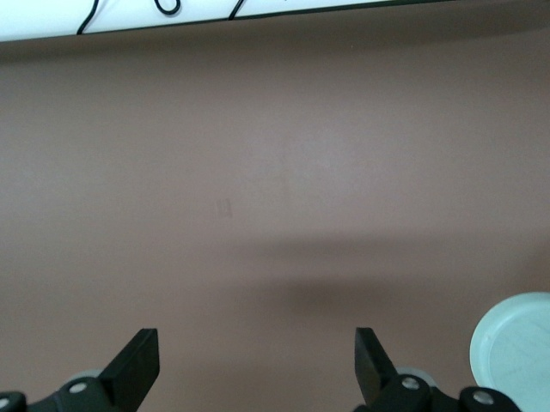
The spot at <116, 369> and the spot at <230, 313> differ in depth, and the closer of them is the spot at <116, 369>.
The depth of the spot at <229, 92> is 49 cm.
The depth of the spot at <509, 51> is 44 cm.
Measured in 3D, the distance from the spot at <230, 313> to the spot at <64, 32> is 51 cm.
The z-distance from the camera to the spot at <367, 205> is 48 cm.
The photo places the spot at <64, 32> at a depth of 52 cm.
